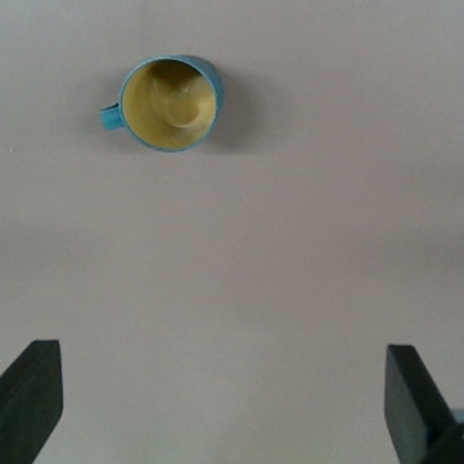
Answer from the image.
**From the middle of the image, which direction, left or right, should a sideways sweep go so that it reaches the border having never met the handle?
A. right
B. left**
A.

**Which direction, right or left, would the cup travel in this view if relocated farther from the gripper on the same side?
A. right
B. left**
B.

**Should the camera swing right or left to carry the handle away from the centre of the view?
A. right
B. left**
A.

